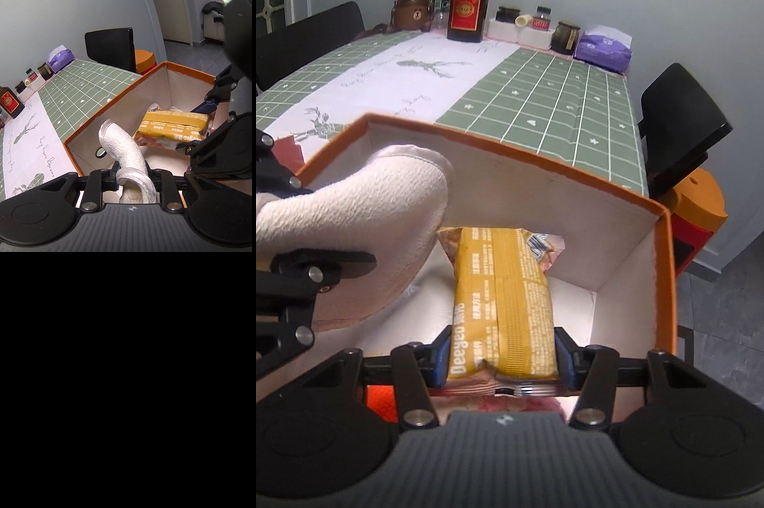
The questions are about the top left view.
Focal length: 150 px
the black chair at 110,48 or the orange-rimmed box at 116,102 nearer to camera orange-rimmed box
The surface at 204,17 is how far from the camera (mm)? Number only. 1525
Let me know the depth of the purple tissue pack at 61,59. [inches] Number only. 28
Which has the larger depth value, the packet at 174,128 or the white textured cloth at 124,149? packet
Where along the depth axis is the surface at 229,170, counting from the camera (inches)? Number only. 3
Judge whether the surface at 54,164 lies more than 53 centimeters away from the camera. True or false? False
